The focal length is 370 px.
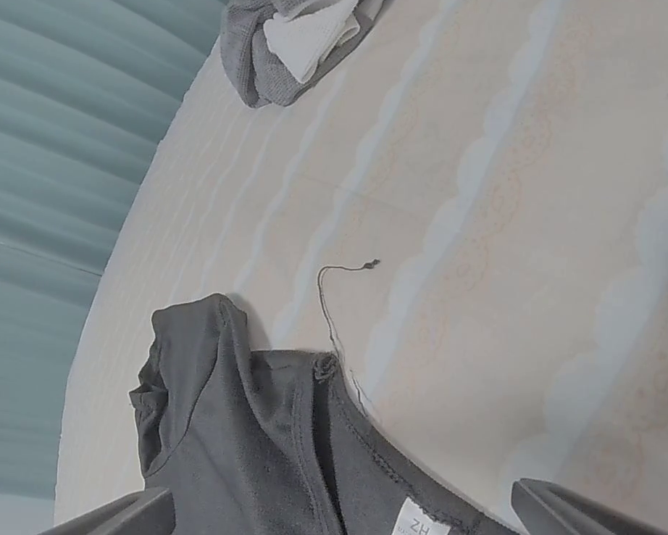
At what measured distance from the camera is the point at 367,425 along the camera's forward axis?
14.2cm

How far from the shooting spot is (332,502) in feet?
0.456

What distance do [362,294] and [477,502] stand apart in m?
0.101

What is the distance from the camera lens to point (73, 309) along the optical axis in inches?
59.05

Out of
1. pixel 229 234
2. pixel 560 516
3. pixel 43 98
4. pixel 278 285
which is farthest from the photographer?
pixel 43 98

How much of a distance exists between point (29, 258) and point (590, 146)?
182.2 centimetres

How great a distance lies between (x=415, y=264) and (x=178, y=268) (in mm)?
334

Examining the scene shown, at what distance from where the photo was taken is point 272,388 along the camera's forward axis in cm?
18.2

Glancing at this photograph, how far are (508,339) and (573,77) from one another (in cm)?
10.8

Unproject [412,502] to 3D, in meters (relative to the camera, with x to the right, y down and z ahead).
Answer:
(0.028, 0.081, 0.114)

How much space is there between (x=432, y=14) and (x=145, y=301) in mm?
492

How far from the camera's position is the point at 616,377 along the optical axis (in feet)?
0.285

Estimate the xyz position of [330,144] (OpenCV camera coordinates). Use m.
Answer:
(-0.003, -0.082, 0.246)

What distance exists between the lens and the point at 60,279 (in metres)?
1.419

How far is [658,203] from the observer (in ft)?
0.304

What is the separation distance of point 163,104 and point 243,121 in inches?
46.23

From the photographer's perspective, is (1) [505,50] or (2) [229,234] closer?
(1) [505,50]

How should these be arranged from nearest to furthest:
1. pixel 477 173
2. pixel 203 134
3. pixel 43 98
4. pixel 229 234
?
pixel 477 173, pixel 229 234, pixel 203 134, pixel 43 98

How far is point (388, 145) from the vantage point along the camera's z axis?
0.655 ft

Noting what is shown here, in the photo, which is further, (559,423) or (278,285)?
(278,285)

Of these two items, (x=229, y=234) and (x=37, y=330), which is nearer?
(x=229, y=234)

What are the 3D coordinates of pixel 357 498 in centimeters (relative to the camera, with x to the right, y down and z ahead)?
(1.0, 9.1, 13.3)

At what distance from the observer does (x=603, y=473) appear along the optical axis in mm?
79
